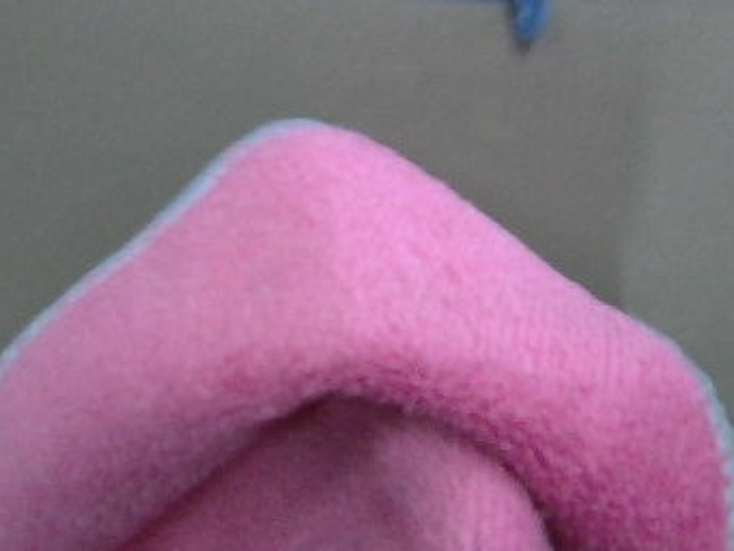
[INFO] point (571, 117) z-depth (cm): 18
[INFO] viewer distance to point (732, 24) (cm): 17
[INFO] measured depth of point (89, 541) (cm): 16
